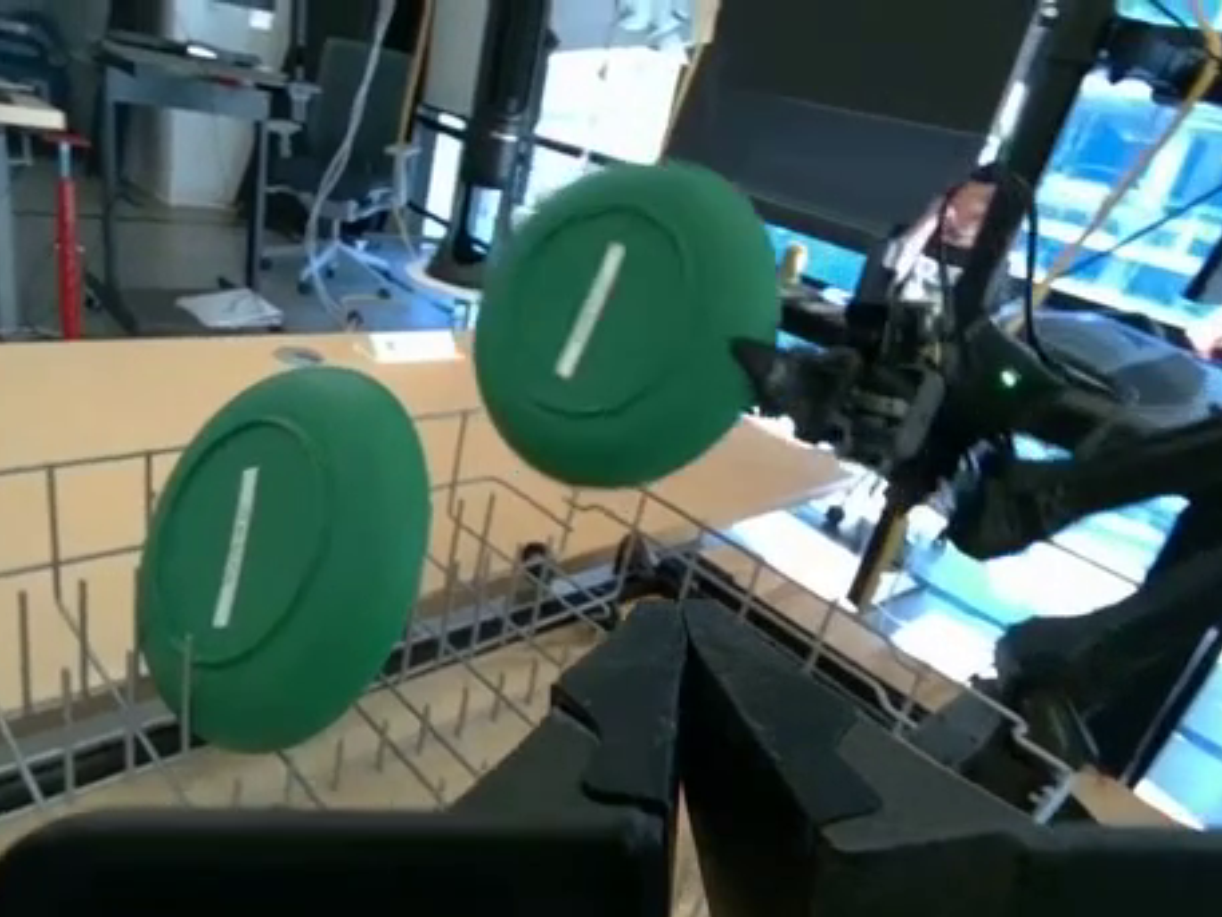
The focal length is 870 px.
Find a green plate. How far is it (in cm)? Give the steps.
Pixel: (629, 284)
Opposite edges: (627, 167), (627, 485)
Apparent span = 485 − 167 = 318 px
Actual span ≈ 22.6 cm
Depth = focal length × actual span ÷ apparent span = 870 × 22.6 ÷ 318 = 61.8 cm
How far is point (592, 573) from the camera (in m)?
0.90
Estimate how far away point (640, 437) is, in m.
0.59
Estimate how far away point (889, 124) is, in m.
2.85
